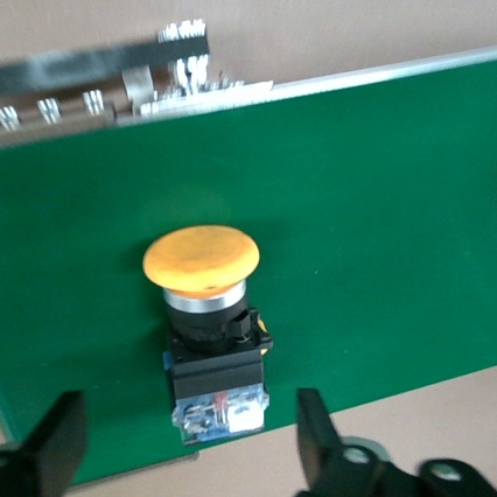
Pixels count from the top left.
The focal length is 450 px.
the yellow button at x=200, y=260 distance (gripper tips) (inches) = 2.2
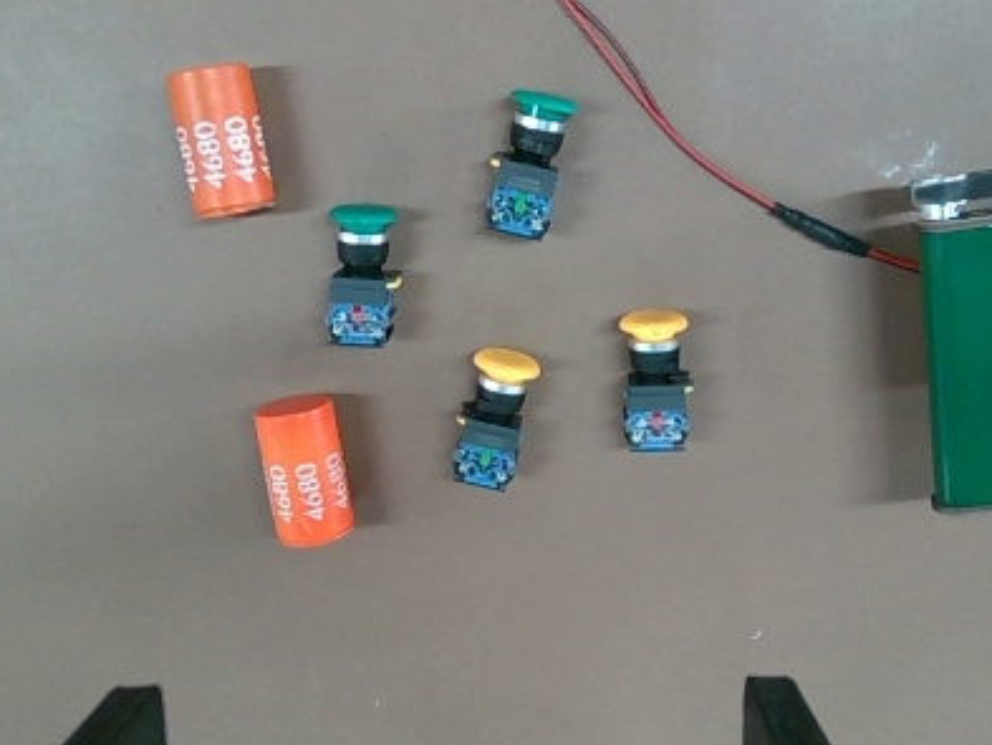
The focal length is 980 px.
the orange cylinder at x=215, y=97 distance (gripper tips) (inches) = 17.1
